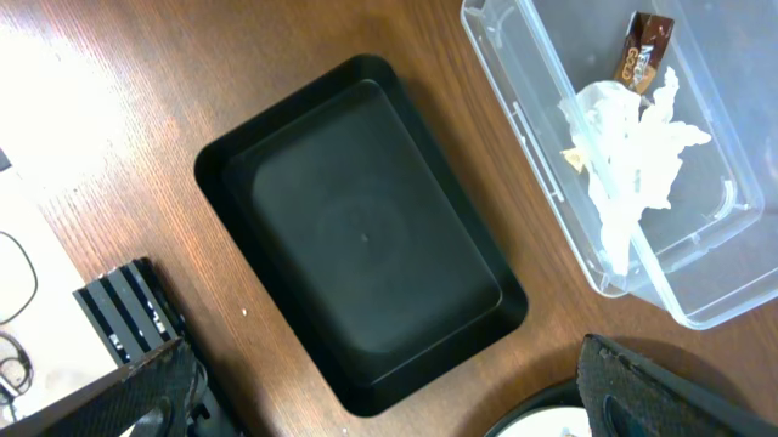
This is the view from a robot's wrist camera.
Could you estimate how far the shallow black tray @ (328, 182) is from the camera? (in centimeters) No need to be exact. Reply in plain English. The depth of the shallow black tray @ (328, 182) is 36 centimeters.
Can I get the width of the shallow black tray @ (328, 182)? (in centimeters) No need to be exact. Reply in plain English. The true width of the shallow black tray @ (328, 182) is 20 centimeters.
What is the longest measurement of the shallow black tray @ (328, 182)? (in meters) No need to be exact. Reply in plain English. The overall length of the shallow black tray @ (328, 182) works out to 0.28 meters.
